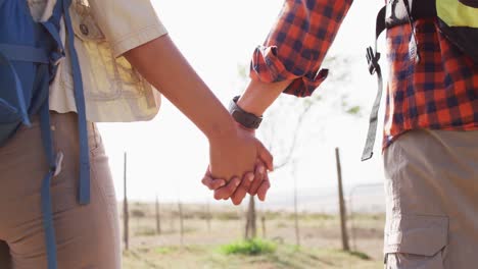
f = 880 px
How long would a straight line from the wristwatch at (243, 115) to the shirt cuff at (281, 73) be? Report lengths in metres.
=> 0.14
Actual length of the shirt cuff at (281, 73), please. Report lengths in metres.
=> 0.14
